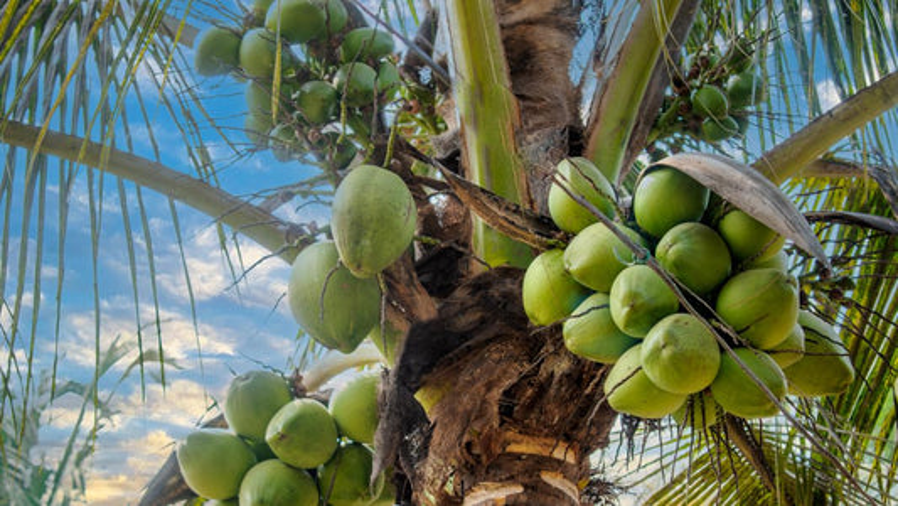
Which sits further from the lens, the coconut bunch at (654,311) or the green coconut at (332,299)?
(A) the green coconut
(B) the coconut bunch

A

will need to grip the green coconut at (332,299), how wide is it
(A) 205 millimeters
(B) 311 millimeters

A

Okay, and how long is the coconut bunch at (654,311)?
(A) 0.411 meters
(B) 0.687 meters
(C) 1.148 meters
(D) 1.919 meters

B

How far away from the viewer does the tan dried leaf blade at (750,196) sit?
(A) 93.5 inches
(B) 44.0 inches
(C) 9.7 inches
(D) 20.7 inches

A

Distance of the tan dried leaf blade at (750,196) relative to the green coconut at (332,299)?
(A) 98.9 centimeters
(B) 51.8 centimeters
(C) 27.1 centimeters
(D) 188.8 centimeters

A

